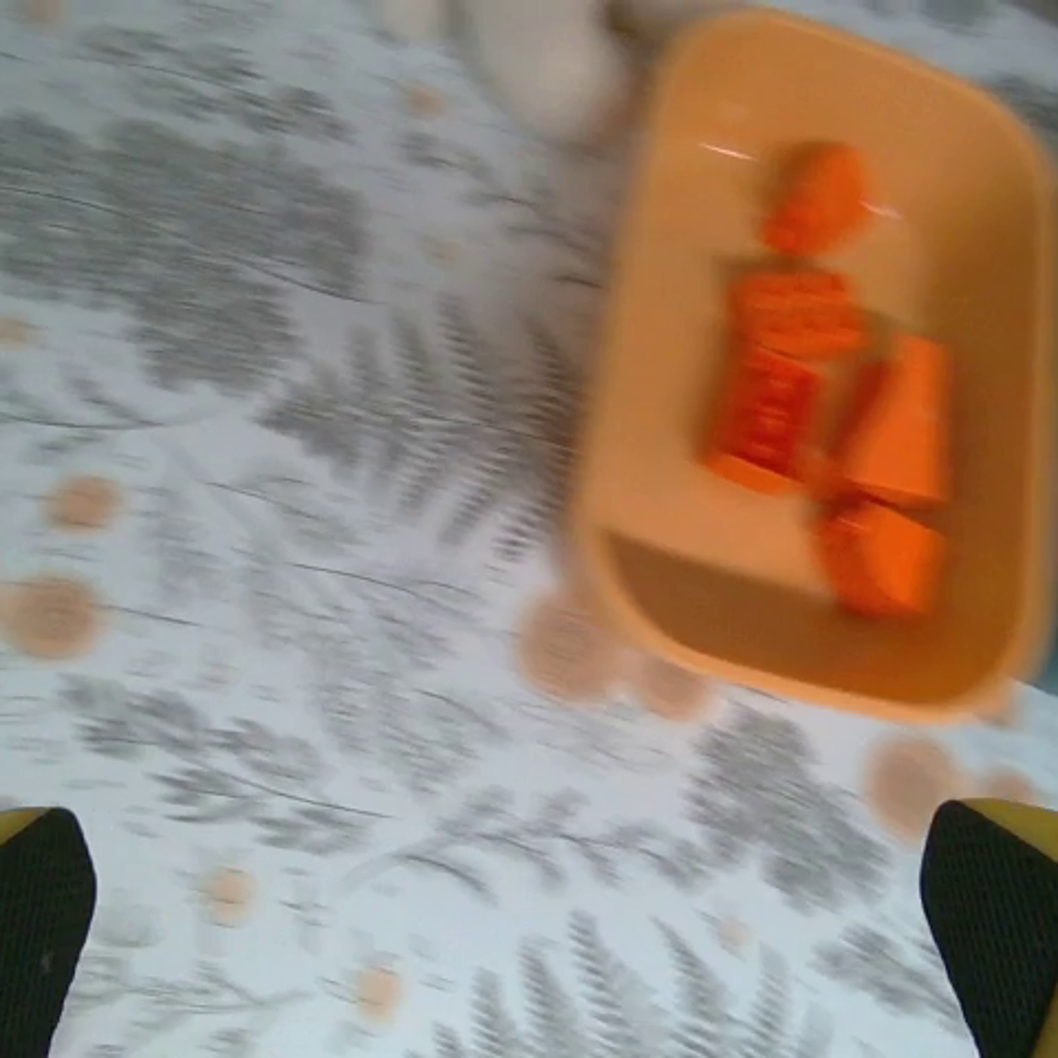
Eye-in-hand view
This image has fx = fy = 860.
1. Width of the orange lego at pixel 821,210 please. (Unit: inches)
1.4 inches
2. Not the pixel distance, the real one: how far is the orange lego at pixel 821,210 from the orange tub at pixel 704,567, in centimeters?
15.3 centimeters
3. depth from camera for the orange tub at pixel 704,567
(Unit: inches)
12.9 inches
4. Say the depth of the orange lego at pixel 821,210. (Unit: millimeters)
343 millimeters
